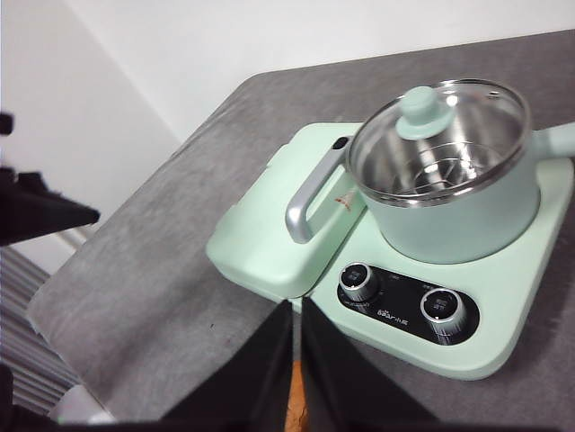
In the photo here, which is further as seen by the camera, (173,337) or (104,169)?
(104,169)

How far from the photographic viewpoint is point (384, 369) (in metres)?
0.394

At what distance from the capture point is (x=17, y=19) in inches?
49.04

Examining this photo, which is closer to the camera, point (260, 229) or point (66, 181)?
point (260, 229)

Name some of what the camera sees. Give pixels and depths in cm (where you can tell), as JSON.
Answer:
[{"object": "mint-green small steamer", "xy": [458, 217], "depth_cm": 32.8}, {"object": "glass lid", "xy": [440, 135]}]

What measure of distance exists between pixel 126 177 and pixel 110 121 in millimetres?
219

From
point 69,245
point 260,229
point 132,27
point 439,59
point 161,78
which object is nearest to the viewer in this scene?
point 260,229

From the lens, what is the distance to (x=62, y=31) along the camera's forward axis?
4.399ft

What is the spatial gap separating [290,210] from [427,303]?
0.163 m

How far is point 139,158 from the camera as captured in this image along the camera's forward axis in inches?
63.99

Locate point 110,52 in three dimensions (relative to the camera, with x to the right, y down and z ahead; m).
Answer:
(-0.666, -0.587, 1.475)

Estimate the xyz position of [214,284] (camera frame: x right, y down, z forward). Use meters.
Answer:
(-0.118, 0.103, 0.595)

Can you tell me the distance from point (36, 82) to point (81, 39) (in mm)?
212

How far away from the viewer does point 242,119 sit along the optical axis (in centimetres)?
96.1

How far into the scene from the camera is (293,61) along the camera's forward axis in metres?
1.012

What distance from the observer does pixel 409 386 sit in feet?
1.221

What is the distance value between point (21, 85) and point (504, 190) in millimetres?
1486

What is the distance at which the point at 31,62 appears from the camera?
4.281 ft
